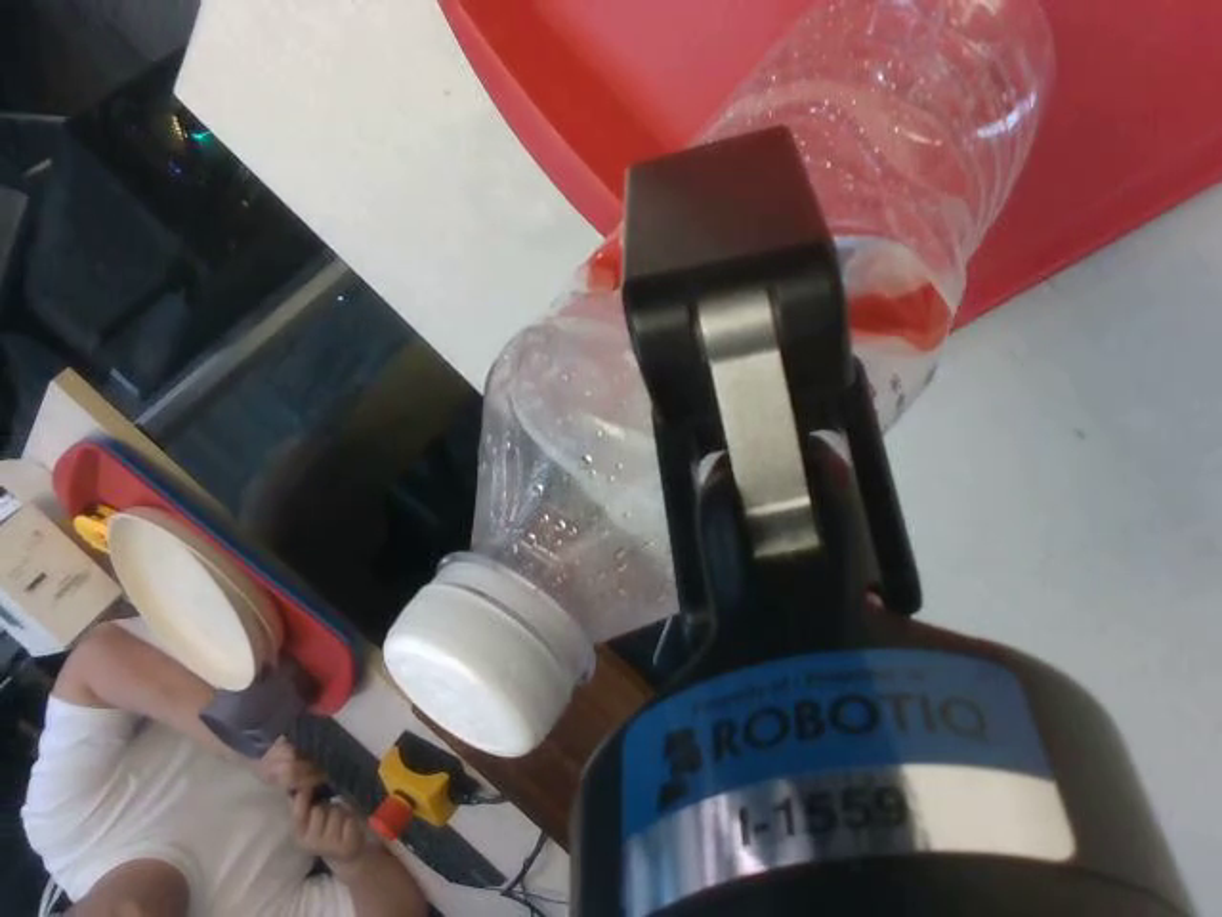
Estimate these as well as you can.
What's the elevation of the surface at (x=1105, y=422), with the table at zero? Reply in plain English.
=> Relative to the table, the height of the surface at (x=1105, y=422) is 0.0 cm.
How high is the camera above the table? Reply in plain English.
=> The lens's height over the table is 34.8 cm.
